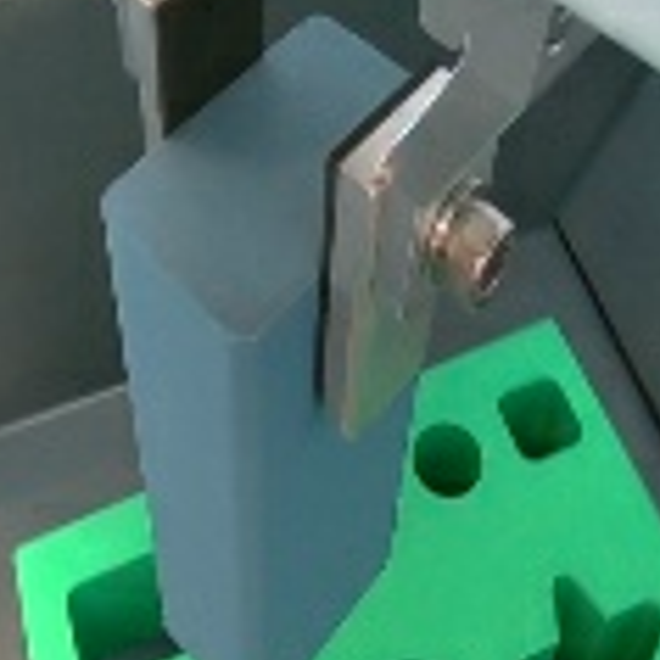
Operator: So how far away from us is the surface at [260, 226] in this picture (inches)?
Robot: roughly 5.1 inches
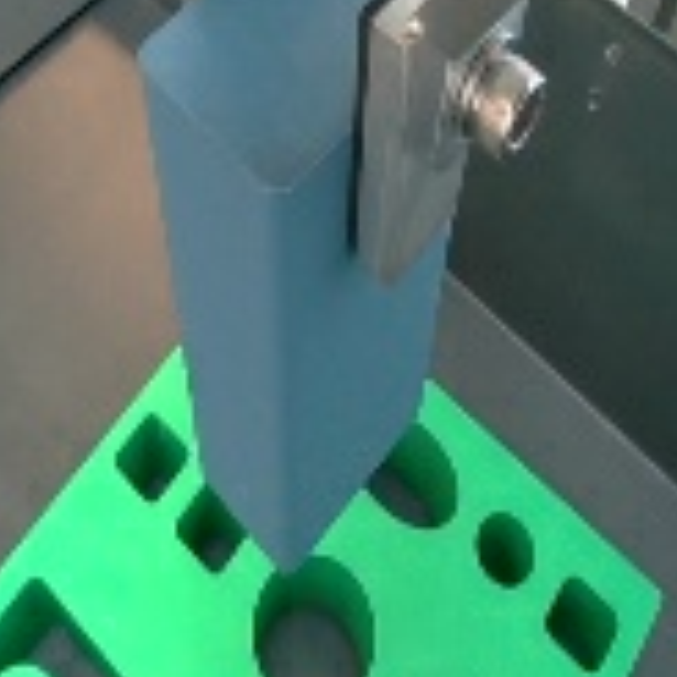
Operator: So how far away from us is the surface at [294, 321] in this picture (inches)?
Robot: roughly 5.8 inches
